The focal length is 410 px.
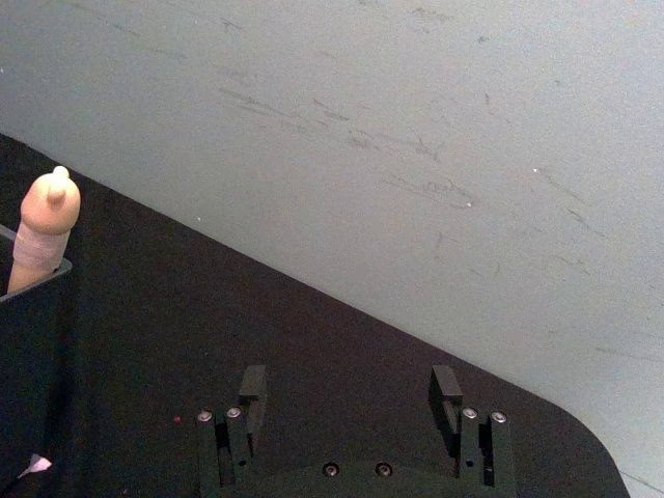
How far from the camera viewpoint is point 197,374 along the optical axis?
296 millimetres

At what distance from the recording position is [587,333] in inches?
15.66

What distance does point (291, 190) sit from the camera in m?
0.43

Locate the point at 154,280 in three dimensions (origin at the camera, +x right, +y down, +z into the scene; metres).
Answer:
(-0.159, 0.028, 0.368)

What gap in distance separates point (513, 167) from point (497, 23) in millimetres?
119

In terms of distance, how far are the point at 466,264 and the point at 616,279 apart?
13.3 centimetres

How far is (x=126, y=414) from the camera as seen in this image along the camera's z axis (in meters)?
0.25

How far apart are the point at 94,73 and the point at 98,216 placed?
0.531 ft

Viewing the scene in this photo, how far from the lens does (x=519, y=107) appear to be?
344mm

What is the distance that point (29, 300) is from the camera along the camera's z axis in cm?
15.0

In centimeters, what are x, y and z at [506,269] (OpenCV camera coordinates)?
(17.2, 1.9, 39.6)

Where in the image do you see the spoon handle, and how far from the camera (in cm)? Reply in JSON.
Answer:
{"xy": [47, 222], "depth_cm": 14.0}

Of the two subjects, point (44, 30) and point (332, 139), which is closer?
point (332, 139)

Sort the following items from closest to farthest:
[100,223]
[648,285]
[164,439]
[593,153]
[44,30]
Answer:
[164,439] → [593,153] → [648,285] → [100,223] → [44,30]

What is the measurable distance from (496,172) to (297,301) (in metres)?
0.23

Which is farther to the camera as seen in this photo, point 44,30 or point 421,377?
point 44,30

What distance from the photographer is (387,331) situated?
0.43 meters

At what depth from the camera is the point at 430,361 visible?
1.349ft
